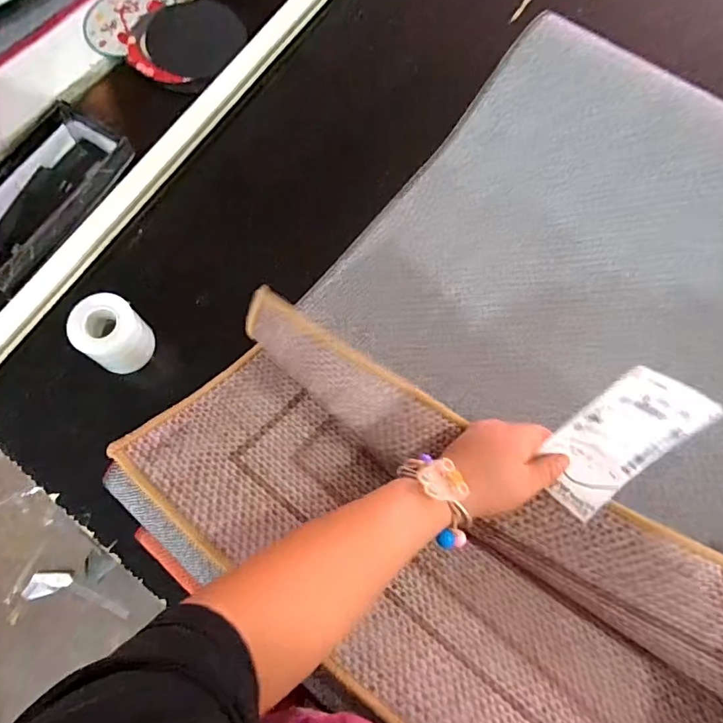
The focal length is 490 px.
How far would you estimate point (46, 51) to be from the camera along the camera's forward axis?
643 mm

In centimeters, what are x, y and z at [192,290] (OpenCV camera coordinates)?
(-20.9, -8.6, 59.6)

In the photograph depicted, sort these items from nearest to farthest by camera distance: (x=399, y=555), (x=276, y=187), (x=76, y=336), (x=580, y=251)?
1. (x=399, y=555)
2. (x=76, y=336)
3. (x=580, y=251)
4. (x=276, y=187)

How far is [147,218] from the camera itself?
58.4 centimetres

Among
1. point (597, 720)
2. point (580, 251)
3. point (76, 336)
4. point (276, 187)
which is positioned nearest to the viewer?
point (597, 720)

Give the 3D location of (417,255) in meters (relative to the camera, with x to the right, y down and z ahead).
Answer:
(0.058, -0.112, 0.536)

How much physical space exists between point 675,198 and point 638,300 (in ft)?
0.351

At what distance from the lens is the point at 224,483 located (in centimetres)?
40.0

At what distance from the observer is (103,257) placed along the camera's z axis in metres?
0.563

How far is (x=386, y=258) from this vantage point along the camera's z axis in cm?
53.6

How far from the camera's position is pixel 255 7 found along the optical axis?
70.2 cm

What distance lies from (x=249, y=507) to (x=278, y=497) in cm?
2.6

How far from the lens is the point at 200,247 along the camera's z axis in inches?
23.42

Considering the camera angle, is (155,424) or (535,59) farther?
(535,59)

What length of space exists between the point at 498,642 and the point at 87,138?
2.277ft

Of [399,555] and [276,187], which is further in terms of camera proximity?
[276,187]

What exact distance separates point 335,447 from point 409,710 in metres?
0.211

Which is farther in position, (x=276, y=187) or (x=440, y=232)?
(x=276, y=187)

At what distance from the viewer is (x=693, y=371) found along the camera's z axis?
0.498 meters

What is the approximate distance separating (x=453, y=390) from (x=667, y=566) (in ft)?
0.716

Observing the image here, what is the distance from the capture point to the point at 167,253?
22.98 inches

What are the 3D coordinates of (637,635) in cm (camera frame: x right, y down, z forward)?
(21.6, 21.6, 39.4)

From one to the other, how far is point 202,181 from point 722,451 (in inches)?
24.44
